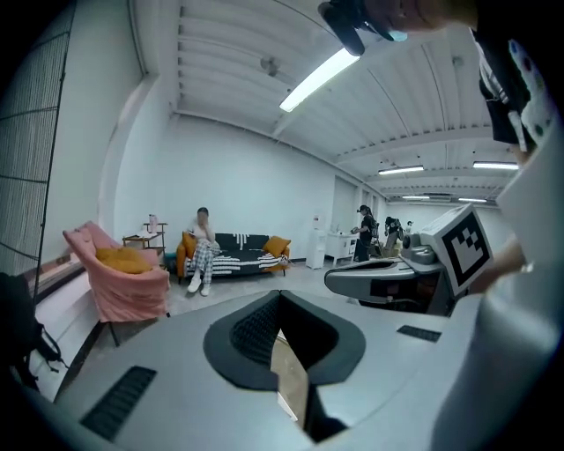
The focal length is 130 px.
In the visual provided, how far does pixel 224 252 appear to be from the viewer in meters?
2.072

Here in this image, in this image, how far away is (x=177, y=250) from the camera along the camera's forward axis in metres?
1.463

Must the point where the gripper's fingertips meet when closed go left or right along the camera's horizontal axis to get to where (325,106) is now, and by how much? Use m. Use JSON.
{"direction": "right", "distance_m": 0.731}

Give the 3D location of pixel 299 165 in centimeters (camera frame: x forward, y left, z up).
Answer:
(303.2, -46.2, 149.1)

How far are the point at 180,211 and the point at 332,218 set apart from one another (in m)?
3.726

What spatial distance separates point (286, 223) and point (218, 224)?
4.743ft

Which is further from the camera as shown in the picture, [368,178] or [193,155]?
[368,178]

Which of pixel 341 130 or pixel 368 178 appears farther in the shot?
pixel 368 178

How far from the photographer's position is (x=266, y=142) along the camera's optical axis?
101.48 inches

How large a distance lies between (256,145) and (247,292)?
2.694 m

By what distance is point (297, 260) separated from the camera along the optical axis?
126.95 inches

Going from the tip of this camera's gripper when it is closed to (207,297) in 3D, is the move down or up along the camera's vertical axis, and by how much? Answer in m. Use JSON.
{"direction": "down", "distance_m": 0.810}

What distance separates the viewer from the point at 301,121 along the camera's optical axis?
2.152 m

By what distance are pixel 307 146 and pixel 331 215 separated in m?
2.001

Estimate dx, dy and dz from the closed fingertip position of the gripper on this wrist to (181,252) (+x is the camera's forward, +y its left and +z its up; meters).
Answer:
(1.362, 1.286, -0.281)

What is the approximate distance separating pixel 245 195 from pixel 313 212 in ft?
5.857

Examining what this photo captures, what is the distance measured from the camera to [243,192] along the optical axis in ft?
8.073

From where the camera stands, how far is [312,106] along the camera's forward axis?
1.718 meters

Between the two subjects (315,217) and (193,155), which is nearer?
(193,155)

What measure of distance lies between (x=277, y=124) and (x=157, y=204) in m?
2.619

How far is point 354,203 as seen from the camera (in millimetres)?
4330

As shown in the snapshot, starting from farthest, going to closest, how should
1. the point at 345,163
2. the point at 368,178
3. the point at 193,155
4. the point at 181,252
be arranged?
the point at 368,178
the point at 345,163
the point at 193,155
the point at 181,252

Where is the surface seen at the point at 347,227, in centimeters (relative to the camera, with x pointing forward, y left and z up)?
(419.0, -227.3, -4.0)

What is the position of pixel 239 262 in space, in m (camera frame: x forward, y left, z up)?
(1.827, 0.585, -0.511)

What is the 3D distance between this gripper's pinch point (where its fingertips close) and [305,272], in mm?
2703

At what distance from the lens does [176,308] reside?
1.044 m

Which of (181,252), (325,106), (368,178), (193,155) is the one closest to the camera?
(181,252)
